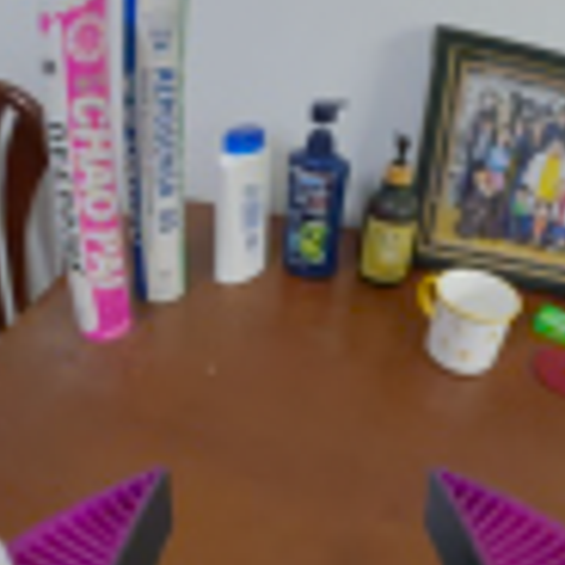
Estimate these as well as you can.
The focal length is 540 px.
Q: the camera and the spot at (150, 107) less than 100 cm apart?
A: yes
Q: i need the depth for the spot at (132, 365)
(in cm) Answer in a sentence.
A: The spot at (132, 365) lies at roughly 56.9 cm from the camera.
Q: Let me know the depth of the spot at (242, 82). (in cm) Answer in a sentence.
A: The distance between the lens and the spot at (242, 82) is 77.3 cm.
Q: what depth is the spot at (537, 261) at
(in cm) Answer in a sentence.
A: The estimated depth of the spot at (537, 261) from the camera is 72.5 cm.
